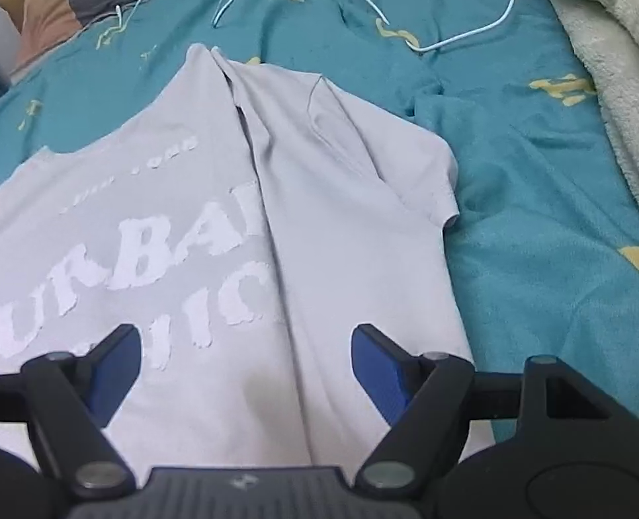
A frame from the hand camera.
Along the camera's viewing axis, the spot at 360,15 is 47.8 centimeters out.
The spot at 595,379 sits 20.2 centimeters from the camera.
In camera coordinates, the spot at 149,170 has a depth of 35.9 centimeters.
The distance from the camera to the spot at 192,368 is 24.0 centimeters.
